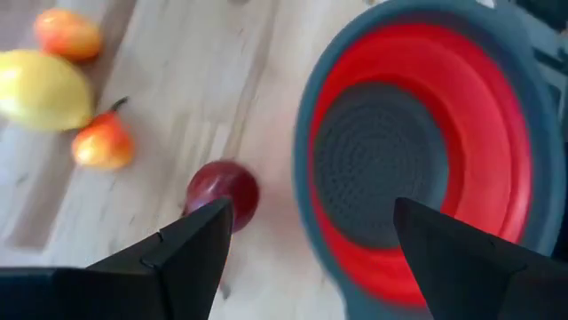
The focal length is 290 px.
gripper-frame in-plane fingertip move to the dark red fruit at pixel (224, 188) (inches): left: 2.0 / down: 1.1
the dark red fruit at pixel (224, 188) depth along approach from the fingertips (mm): 78
